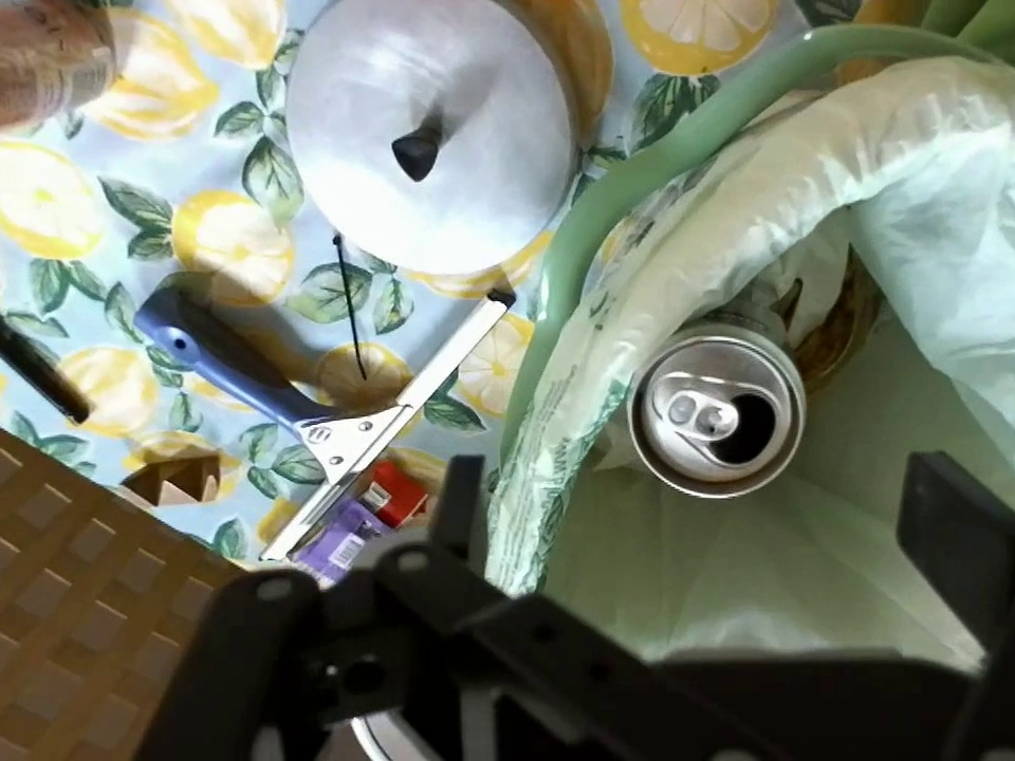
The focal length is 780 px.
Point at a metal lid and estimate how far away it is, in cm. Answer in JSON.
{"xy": [428, 104], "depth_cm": 39.1}
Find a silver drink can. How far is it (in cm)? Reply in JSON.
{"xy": [715, 394], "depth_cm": 24.3}
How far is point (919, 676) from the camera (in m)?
0.092
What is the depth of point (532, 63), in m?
0.380
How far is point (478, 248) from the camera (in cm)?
43.8
